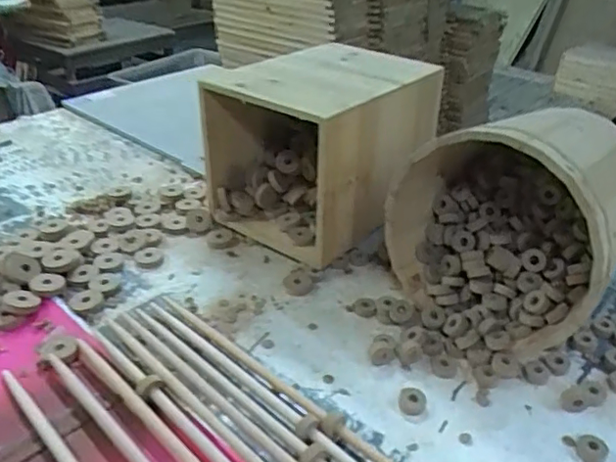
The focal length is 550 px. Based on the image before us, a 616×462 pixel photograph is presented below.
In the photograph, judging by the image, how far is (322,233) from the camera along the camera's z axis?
2.184 ft

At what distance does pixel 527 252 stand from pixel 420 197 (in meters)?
0.13

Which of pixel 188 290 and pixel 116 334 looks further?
pixel 188 290

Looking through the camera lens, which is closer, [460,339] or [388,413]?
[388,413]

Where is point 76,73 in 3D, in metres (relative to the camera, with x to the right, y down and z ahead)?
(-1.055, -0.720, 2.587)

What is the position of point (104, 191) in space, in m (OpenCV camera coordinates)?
(-0.308, -0.060, 0.855)

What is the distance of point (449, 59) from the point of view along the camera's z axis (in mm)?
1560

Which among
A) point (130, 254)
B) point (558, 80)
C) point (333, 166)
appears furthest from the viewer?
point (558, 80)

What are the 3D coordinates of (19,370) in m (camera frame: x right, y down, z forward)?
(-0.278, 0.135, 0.548)

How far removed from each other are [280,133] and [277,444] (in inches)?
16.16

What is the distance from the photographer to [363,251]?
2.373ft

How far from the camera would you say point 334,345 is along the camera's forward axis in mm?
583

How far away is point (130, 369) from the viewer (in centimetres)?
53.9

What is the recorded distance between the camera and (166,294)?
659 mm

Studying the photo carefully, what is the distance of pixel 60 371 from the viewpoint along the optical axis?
1.775 ft

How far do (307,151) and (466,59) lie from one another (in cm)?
101.6

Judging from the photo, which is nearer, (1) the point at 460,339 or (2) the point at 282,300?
(1) the point at 460,339

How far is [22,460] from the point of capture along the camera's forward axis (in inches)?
18.40

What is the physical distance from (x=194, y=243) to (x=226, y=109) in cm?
18.2

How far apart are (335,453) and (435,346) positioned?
16.8cm

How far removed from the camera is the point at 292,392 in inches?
20.48

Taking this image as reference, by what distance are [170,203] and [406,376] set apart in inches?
17.74

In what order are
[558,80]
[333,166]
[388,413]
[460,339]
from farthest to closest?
[558,80] → [333,166] → [460,339] → [388,413]
